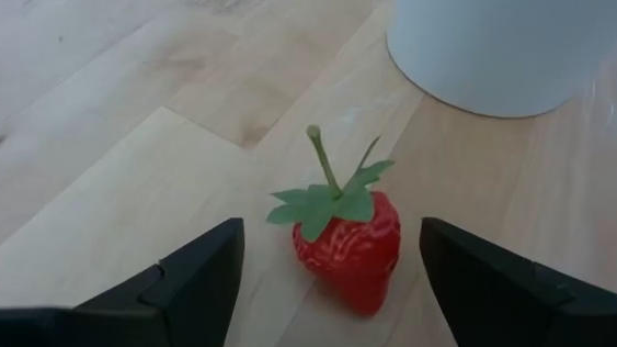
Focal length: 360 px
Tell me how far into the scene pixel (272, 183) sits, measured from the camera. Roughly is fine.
0.13 m
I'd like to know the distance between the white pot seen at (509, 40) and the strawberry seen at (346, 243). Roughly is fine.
0.10 m
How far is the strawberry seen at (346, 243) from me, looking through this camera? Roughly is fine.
0.09 m
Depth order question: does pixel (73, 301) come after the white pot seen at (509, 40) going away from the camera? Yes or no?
no
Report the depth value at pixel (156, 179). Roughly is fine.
0.13 m
